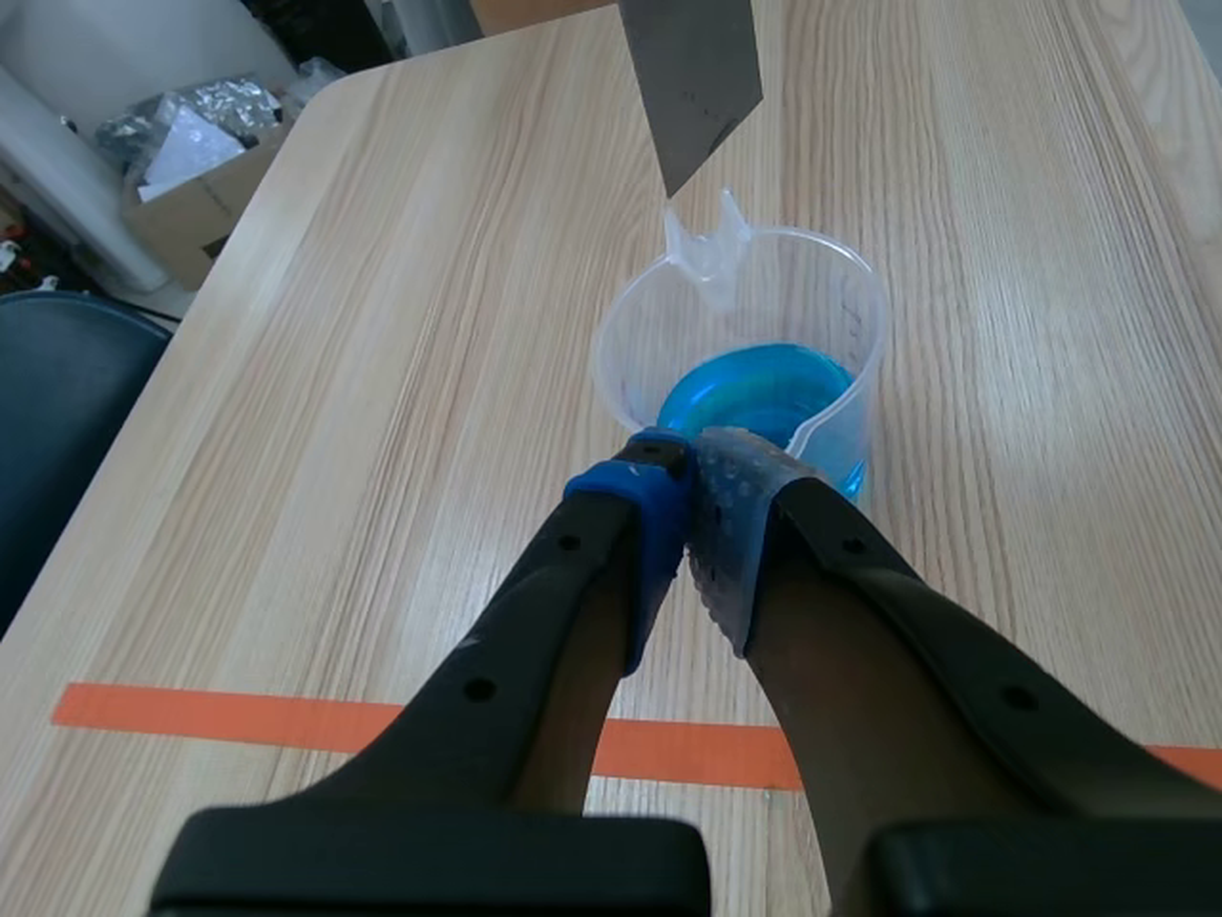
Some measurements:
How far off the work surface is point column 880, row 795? 17.7 cm.
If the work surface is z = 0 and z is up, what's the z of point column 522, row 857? 21.7 cm.
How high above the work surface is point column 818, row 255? 8.3 cm.
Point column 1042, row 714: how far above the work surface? 19.3 cm.
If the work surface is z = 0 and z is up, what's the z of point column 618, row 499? 18.4 cm.
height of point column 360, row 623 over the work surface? 0.0 cm.
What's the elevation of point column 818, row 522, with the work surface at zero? 18.0 cm.
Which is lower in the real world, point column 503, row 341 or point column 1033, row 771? Point column 503, row 341.
